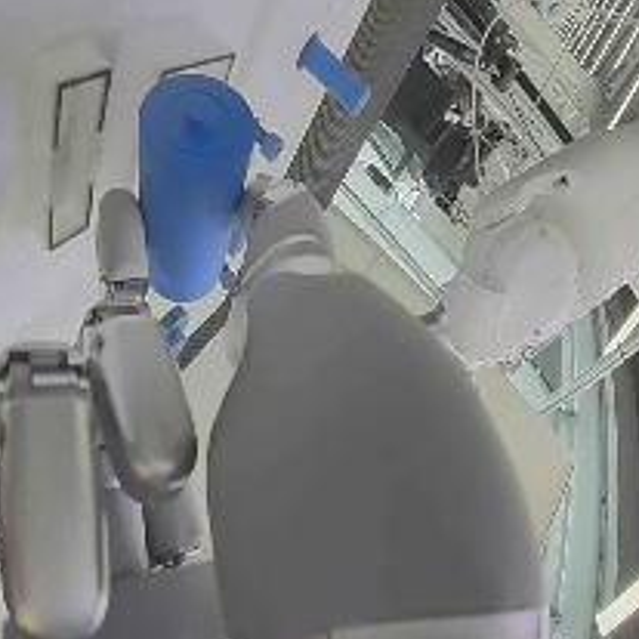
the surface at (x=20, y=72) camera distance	8.1 centimetres
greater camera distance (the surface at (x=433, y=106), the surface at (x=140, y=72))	The surface at (x=433, y=106)
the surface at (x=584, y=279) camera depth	31.9 centimetres
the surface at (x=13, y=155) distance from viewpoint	9.5 centimetres
